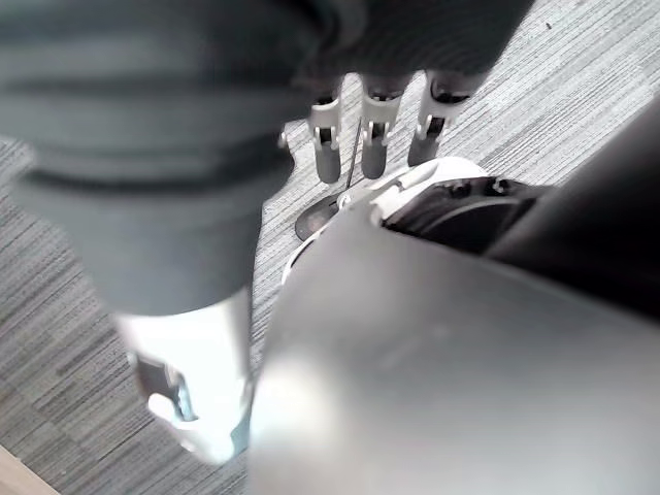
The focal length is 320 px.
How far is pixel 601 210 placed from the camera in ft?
0.200

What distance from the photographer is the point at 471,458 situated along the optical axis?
2.12 inches

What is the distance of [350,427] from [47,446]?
0.775 metres

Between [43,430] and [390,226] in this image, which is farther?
[43,430]

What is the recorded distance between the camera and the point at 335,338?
3.23 inches

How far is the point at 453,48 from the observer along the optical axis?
70 millimetres

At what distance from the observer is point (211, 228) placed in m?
0.060

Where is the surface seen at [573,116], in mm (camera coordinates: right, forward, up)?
(526, 660, 299)

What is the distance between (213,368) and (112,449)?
2.408 feet

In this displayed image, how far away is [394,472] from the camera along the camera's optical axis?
0.199ft

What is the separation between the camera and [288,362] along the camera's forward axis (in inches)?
3.52

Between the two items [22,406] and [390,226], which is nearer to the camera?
[390,226]

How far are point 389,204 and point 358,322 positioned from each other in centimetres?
6.7

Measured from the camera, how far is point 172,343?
75 mm

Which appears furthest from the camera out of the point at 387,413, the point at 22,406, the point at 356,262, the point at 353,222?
the point at 22,406

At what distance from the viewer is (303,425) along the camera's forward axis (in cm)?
7.7

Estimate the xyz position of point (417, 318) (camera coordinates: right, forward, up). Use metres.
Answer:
(0.022, 0.071, -0.012)

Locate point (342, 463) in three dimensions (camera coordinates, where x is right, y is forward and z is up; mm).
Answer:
(6, 68, -41)

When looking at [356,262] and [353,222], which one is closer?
[356,262]

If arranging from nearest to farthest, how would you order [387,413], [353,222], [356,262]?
[387,413], [356,262], [353,222]

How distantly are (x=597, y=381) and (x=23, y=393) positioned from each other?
77.6 centimetres
